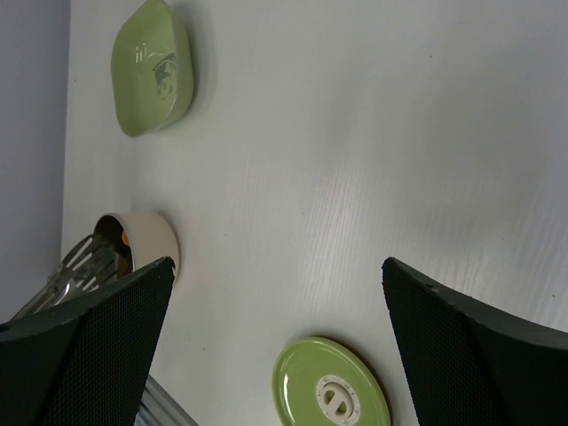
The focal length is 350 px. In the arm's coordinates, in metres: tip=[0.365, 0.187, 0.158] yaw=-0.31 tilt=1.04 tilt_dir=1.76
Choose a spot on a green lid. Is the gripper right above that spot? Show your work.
Green lid: at (324, 386)
Where the gripper would land: (397, 240)
Offset right in the image: about -0.063 m
Offset up in the image: about -0.131 m
Image right, in the arm's axes = (cos(yaw), sin(yaw)) = (cos(-0.31), sin(-0.31)) = (0.952, -0.305)
Image up, in the arm's axes = (-sin(yaw), cos(yaw)) = (0.305, 0.952)
Move = offset right * image right + offset up * image up = -0.063 * (0.952, -0.305) + (-0.131) * (0.305, 0.952) = (-0.100, -0.105) m
Target = tip + move = (0.365, 0.187) + (-0.100, -0.105) = (0.265, 0.082) m
Length of the move = sqrt((-0.100)^2 + (-0.105)^2) = 0.145 m
Lined up (within 0.02 m)? 0.145 >= 0.02, so no
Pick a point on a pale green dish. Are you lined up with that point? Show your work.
Pale green dish: at (151, 64)
Where the gripper would land: (397, 240)
Offset right in the image: about -0.322 m
Offset up in the image: about 0.211 m
Image right, in the arm's axes = (cos(yaw), sin(yaw)) = (cos(-0.31), sin(-0.31)) = (0.952, -0.305)
Image up, in the arm's axes = (-sin(yaw), cos(yaw)) = (0.305, 0.952)
Move = offset right * image right + offset up * image up = -0.322 * (0.952, -0.305) + 0.211 * (0.305, 0.952) = (-0.242, 0.299) m
Target = tip + move = (0.365, 0.187) + (-0.242, 0.299) = (0.123, 0.486) m
Length of the move = sqrt((-0.242)^2 + 0.299^2) = 0.385 m
Lined up (within 0.02 m)? 0.385 >= 0.02, so no
